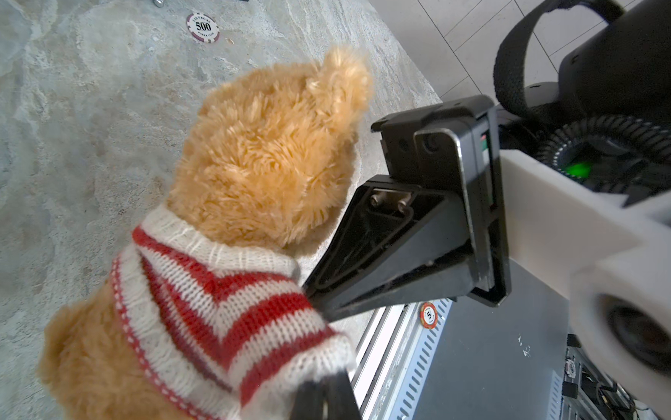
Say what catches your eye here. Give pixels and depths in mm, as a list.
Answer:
- sweater (216,306): 92 mm

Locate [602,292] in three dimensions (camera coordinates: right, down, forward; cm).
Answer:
(6.8, 2.0, 6.8)

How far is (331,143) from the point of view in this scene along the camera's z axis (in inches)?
4.76

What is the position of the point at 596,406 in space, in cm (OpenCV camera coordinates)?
(62.9, 44.0, 62.7)

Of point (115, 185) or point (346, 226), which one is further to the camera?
point (115, 185)

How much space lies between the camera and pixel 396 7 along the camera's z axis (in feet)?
1.979

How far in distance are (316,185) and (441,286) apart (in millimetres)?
70

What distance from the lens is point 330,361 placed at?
0.252 ft

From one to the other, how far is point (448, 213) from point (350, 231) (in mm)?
48

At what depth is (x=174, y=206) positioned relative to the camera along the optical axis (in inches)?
4.26

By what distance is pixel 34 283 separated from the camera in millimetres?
213

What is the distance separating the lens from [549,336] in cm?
61.3

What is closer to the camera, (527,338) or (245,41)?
(245,41)

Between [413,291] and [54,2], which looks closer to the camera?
[413,291]

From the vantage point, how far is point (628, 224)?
7.7 cm

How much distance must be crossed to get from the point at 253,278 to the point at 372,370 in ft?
1.107

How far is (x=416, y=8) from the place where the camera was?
1.932 ft

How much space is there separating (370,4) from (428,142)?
598mm
